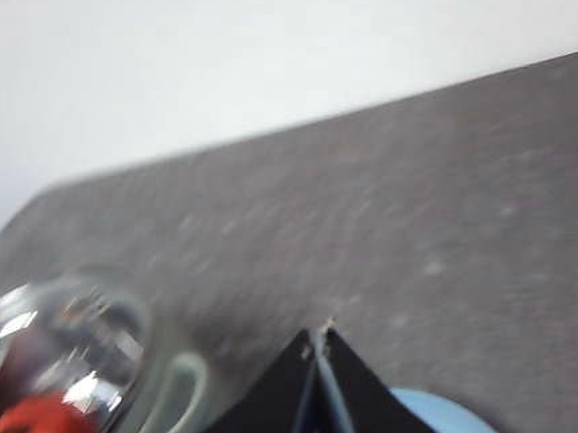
farther one between the spot at pixel (x=459, y=401) and the spot at pixel (x=414, y=264)	spot at pixel (x=414, y=264)
point-to-point distance the spot at pixel (x=459, y=401)–the spot at pixel (x=414, y=264) (meters)	0.151
depth at the spot at pixel (x=483, y=305) (meters)	0.464
range to the spot at pixel (x=530, y=23) (meters)	0.698
camera-to-spot at pixel (x=203, y=223) distance (meters)	0.760
nearer of the spot at pixel (x=92, y=159) and the spot at pixel (x=566, y=377)	spot at pixel (x=566, y=377)
